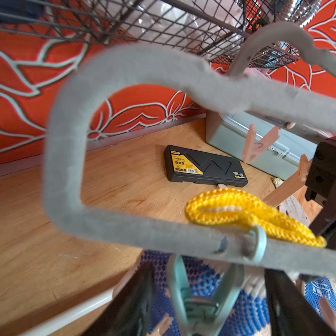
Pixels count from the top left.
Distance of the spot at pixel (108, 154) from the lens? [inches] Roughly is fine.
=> 17
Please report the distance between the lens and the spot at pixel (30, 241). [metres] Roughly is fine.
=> 0.30
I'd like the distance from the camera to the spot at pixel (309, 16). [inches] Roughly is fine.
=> 8
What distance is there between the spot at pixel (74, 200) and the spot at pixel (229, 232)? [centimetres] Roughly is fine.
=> 6
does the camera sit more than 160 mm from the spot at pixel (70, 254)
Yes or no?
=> Yes.
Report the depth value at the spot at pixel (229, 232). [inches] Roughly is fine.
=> 3
